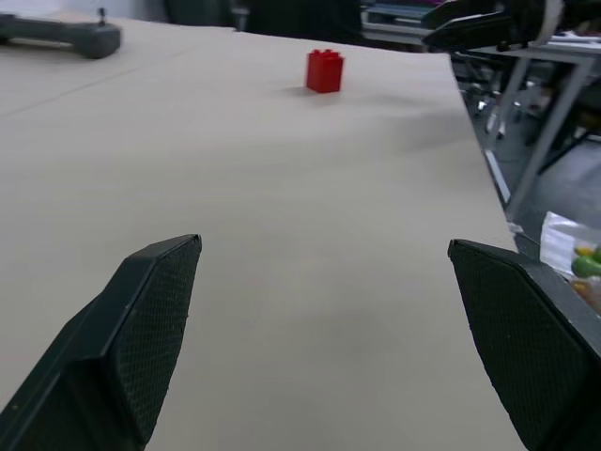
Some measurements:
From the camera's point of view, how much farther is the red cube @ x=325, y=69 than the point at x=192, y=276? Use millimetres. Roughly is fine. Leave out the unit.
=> 319
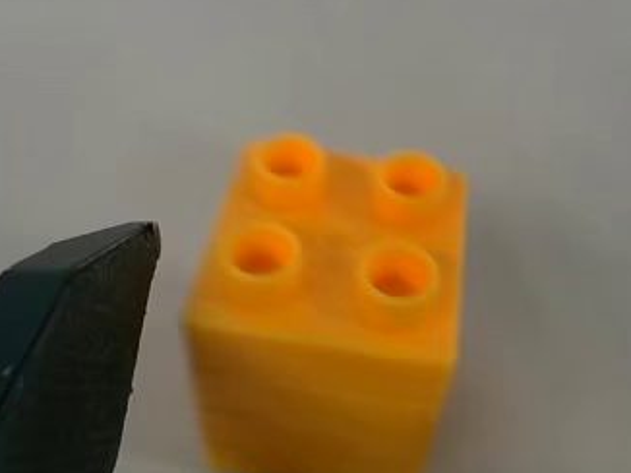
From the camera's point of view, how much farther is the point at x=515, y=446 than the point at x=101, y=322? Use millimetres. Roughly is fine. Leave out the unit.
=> 33
